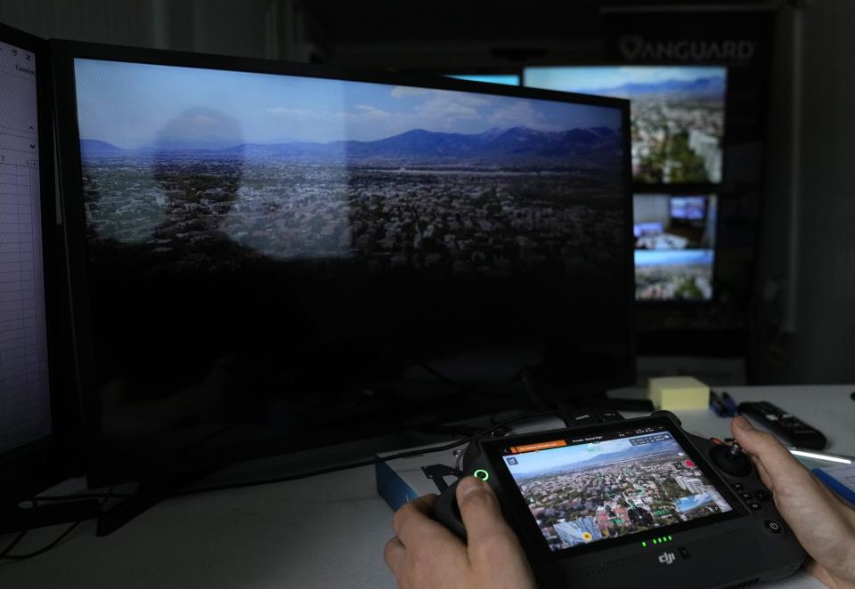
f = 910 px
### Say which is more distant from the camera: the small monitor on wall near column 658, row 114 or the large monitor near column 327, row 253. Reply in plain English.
Between the small monitor on wall near column 658, row 114 and the large monitor near column 327, row 253, the greater distance from the camera belongs to the small monitor on wall.

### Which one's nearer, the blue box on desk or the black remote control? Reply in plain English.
Checking the blue box on desk against the black remote control, the one with less depth is the blue box on desk.

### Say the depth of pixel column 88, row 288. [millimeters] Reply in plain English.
From the viewpoint of this photo, pixel column 88, row 288 is 914mm away.

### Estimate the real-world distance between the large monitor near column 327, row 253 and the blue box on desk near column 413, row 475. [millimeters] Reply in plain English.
The large monitor near column 327, row 253 and the blue box on desk near column 413, row 475 sit about 272mm from each other.

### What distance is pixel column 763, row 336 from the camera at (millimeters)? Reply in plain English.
The scene depth at pixel column 763, row 336 is 2781mm.

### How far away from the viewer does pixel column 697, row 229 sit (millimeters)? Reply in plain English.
From the lens, pixel column 697, row 229 is about 2789mm away.

